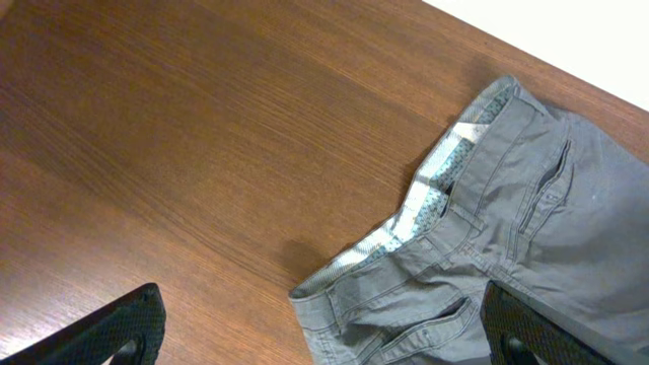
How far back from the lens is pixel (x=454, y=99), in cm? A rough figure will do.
Close to 43 cm.
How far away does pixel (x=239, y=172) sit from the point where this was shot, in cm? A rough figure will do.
Depth: 40 cm.
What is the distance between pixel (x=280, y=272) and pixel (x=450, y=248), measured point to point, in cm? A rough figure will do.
Estimated: 20 cm.
